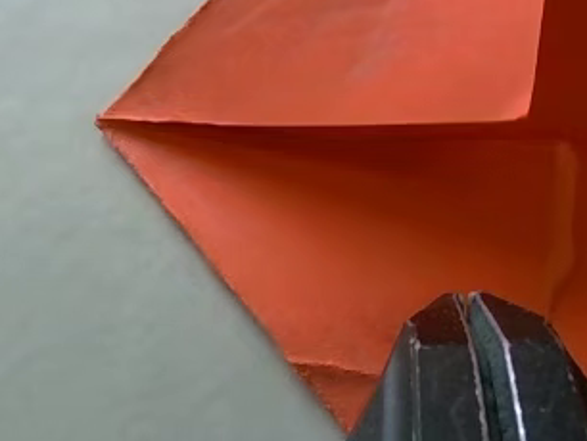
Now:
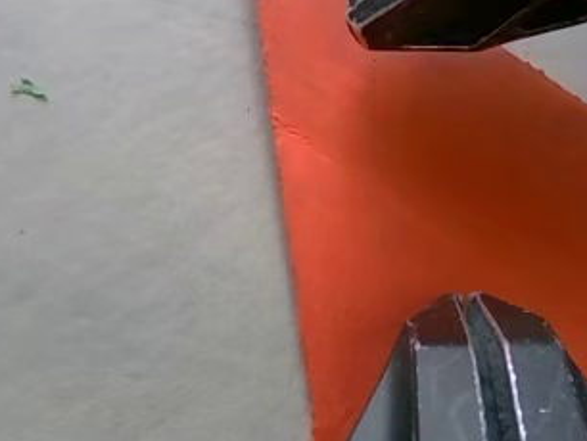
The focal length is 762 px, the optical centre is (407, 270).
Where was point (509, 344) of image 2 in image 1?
on the gripper
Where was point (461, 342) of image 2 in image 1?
on the gripper
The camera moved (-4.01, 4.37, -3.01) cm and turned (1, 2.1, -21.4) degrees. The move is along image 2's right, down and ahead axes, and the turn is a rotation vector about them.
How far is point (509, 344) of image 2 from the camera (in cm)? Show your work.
In image 1: it moves with the camera, so can't triangulate
Depth ≈ 7.8 cm
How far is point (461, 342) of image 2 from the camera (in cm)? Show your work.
In image 1: it moves with the camera, so can't triangulate
Depth ≈ 7.9 cm
